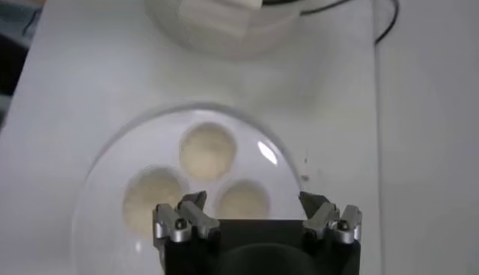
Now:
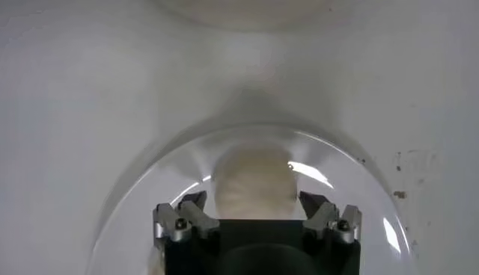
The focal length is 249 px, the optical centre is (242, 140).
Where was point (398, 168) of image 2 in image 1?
[305, 160]
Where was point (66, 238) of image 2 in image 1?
[69, 165]
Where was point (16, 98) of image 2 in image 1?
[58, 69]
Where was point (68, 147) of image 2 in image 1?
[85, 105]
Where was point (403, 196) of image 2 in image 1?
[306, 179]
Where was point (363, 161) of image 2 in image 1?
[282, 150]
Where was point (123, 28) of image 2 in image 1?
[138, 40]
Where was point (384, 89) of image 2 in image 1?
[301, 109]
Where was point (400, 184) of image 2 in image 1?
[305, 171]
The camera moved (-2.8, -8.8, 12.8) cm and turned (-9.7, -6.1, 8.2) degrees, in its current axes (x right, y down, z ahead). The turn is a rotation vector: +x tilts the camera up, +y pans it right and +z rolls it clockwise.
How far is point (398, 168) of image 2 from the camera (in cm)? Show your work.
In image 1: (305, 160)
Lens distortion: small
With the camera's turn undone = (305, 160) rotated by (9.7, 6.1, -8.2) degrees = (334, 106)
Shift in x = 334 - 398 = -64 px
Pixels from centre = 334 - 242 = 92 px
Depth = (focal length * move right - pixels from centre * move ahead) / shift = (249 * (-2.8) - 92 * 12.8) / (-64) = (-697.2 - 1177.6) / (-64) = -1874.8 / (-64) = 29.3 cm
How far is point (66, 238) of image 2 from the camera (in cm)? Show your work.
In image 1: (69, 165)
Lens distortion: small
With the camera's turn undone = (69, 165) rotated by (9.7, 6.1, -8.2) degrees = (109, 143)
Shift in y = 143 - 238 = -95 px
Pixels from centre = 143 - 140 = 3 px
Depth = (focal length * move down - pixels from centre * move ahead) / shift = (249 * (-8.8) - 3 * 12.8) / (-95) = (-2191.2 - 38.4) / (-95) = -2229.6 / (-95) = 23.5 cm
